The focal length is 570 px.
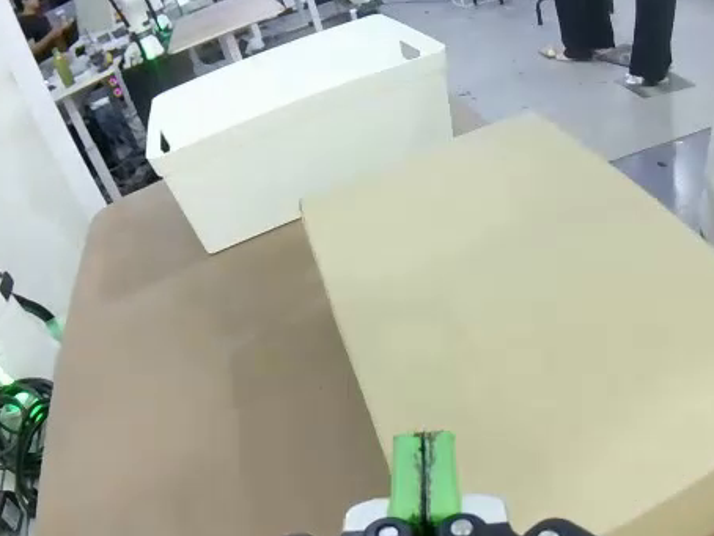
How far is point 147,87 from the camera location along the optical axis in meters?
2.885

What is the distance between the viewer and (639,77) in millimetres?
2684

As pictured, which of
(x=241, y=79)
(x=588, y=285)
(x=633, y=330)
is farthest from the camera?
(x=241, y=79)

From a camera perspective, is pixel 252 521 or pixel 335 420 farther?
pixel 335 420

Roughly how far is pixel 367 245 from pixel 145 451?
0.269 metres

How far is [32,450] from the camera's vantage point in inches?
24.94

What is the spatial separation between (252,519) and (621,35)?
3.831 m

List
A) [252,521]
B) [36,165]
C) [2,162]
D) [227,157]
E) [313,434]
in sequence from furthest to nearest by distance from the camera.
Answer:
1. [36,165]
2. [2,162]
3. [227,157]
4. [313,434]
5. [252,521]

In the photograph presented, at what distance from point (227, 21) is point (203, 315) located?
2.514 metres

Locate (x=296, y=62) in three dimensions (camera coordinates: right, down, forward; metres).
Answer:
(-0.088, -0.296, 0.781)

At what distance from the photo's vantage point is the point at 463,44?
12.759 feet

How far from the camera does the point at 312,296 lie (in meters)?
0.555

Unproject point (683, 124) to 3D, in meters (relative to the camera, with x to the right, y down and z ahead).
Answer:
(1.588, -0.717, 2.415)

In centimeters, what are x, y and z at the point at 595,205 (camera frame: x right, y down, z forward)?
(15.7, -4.3, 35.3)

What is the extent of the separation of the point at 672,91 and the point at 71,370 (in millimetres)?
3116

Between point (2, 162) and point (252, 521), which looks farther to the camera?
point (2, 162)

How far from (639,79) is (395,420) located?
10.122ft

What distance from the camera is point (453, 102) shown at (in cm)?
80.1

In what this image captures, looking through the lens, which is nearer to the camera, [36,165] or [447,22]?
[36,165]

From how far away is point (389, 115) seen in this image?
0.628m

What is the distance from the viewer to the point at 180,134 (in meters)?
0.773

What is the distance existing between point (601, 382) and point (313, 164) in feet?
1.490

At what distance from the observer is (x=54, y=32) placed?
3.181 m
